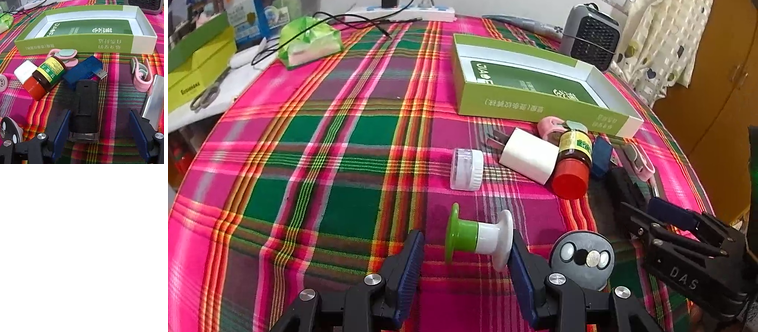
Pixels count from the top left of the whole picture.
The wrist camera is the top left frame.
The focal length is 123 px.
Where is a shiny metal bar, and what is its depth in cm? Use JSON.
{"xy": [155, 99], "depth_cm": 12.5}
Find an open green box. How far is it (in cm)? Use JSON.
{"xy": [80, 43], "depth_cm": 17.4}
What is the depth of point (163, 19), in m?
0.28
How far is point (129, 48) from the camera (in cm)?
17.8
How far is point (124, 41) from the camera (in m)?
0.17
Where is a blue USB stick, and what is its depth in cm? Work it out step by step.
Pixel: (84, 71)
Edges: (67, 85), (102, 63)
Apparent size = √((102 − 67)² + (85 − 63)²) = 41 px
True size ≈ 5.1 cm
Distance = focal length × true size ÷ apparent size = 123 × 5.1 ÷ 41 = 15.3 cm
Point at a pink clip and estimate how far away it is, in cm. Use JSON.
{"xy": [141, 75], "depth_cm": 13.9}
